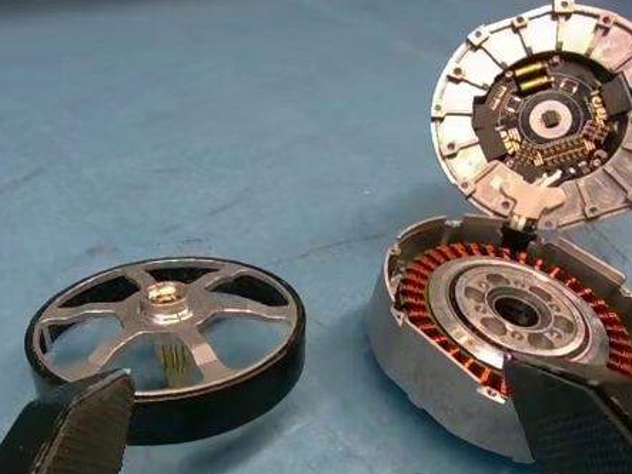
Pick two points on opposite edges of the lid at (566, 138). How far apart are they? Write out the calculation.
Physical size ≈ 8.3 cm
Edge pixels: (521, 15), (596, 219)
Apparent size = √((596 - 521)² + (219 - 15)²) = 217 px
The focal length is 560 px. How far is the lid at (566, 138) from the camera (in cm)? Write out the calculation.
Depth = focal length · physical size / apparent size = 560 · 8.3 / 217 = 21.4 cm
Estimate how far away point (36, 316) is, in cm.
17.1
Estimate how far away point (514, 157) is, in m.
0.22
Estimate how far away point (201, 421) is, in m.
0.15
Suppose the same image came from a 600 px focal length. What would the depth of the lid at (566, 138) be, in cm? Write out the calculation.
Depth = focal length · physical size / apparent size = 600 · 8.3 / 217 = 22.9 cm
